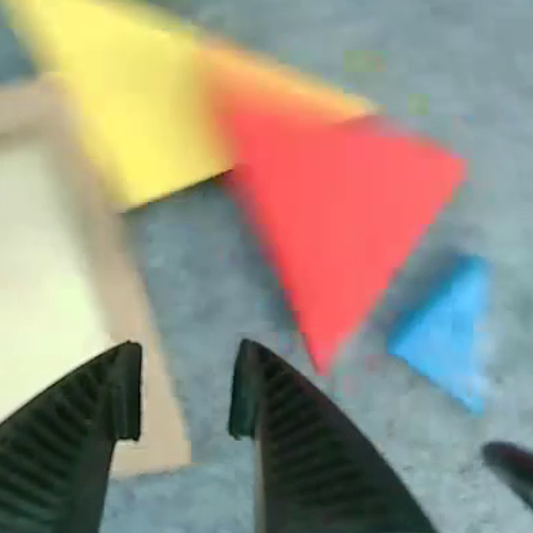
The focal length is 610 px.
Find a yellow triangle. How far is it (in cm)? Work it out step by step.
Position in the image: (129, 61)
Edges: (69, 91), (185, 21)
Size in the image = √((185 - 69)² + (91 - 21)²) = 135 px
Actual size ≈ 3.3 cm
Depth = focal length · actual size / size in the image = 610 · 3.3 / 135 = 14.9 cm
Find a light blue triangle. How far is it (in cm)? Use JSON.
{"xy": [436, 339], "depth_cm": 16.2}
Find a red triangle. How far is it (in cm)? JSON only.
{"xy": [342, 197], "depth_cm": 15.1}
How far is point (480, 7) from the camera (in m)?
0.144
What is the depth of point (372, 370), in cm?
17.8
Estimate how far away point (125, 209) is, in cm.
16.8
